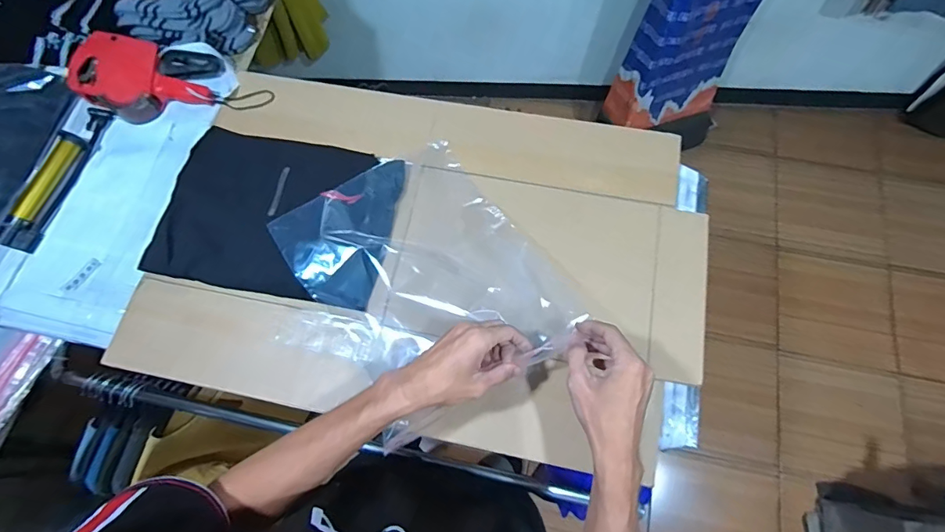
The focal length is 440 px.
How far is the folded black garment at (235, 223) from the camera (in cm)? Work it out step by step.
Endpoints: (140, 268), (376, 160)
True size ≈ 38.2 cm
Size in pixels = √((376 - 140)² + (268 - 160)²) = 260 px
Distance from the camera = focal length × true size / size in pixels = 440 × 38.2 / 260 = 64.6 cm
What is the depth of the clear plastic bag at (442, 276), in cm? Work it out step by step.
Endpoints: (372, 167), (531, 389)
True size ≈ 37.1 cm
Size in pixels = √((531 - 372)² + (389 - 167)²) = 273 px
Distance from the camera = focal length × true size / size in pixels = 440 × 37.1 / 273 = 59.8 cm
